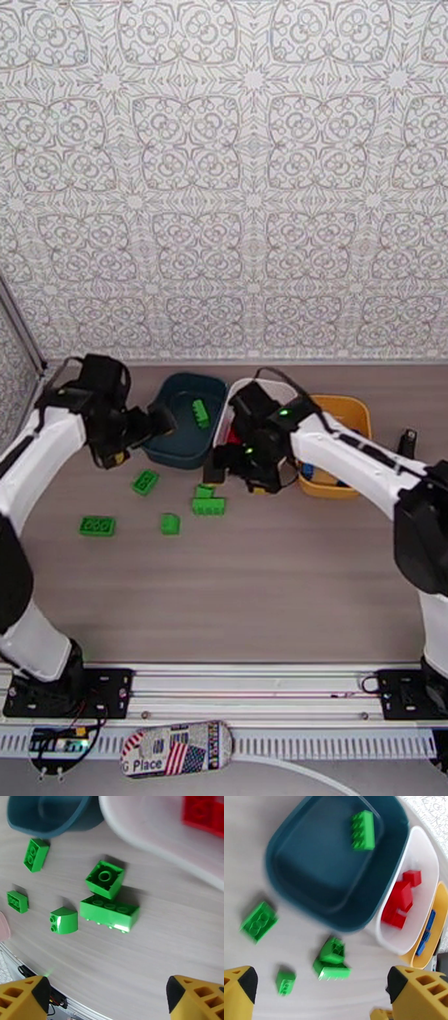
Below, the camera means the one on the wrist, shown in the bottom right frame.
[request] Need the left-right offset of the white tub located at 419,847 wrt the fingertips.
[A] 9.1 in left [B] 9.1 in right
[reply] B
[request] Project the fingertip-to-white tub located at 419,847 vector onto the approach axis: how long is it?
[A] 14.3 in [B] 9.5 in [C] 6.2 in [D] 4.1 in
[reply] B
